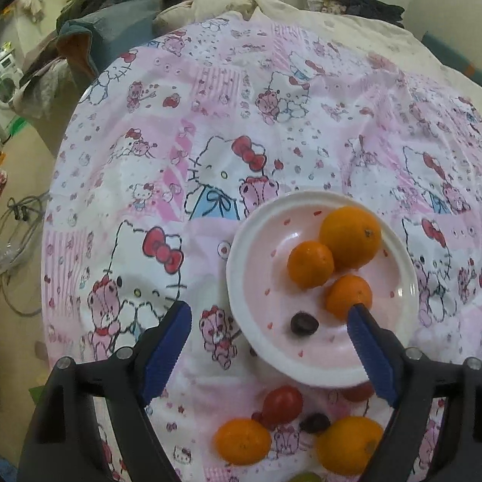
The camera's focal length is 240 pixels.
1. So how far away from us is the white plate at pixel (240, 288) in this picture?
19.1 centimetres
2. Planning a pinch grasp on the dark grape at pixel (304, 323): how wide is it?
2.2 centimetres
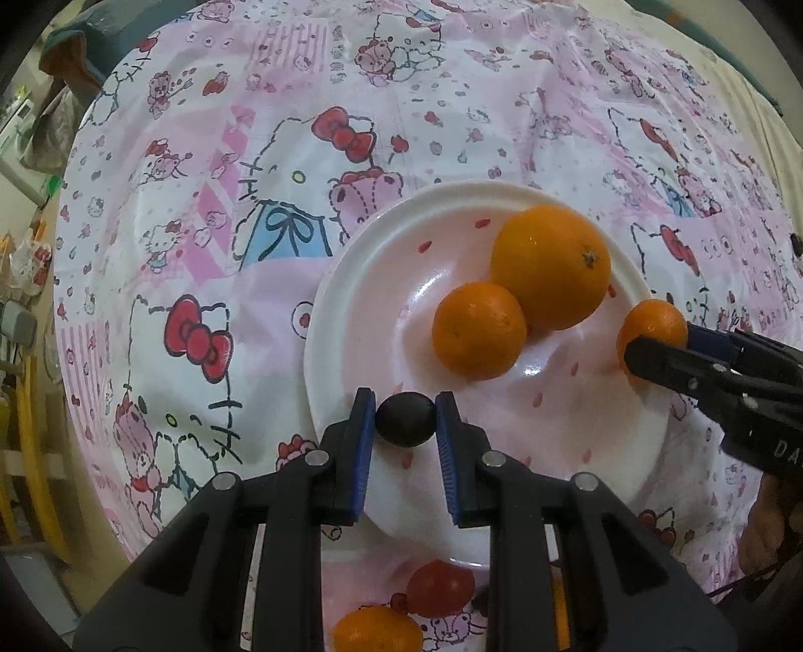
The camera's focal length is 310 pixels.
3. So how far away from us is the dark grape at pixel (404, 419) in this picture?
11.3 centimetres
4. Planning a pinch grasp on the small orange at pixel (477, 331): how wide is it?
4.1 centimetres
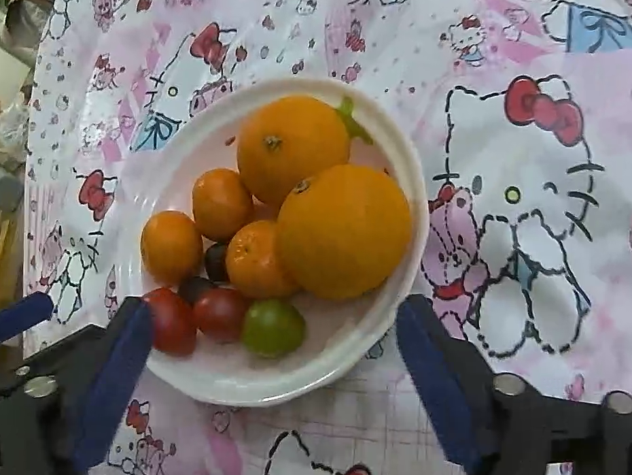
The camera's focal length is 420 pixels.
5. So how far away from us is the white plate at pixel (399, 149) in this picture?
20.5 centimetres
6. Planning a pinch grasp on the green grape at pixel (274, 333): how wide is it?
3.2 centimetres
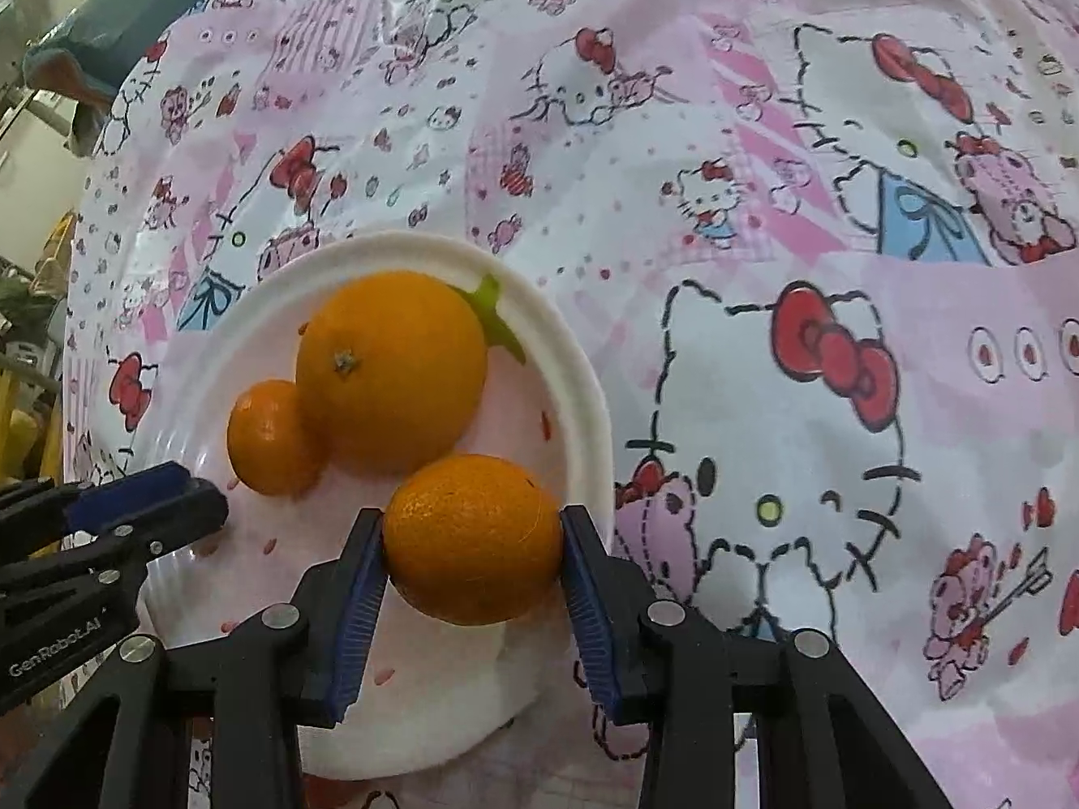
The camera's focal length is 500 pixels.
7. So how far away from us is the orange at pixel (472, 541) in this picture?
9.9 centimetres
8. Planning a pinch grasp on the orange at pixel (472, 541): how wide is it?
3.9 centimetres
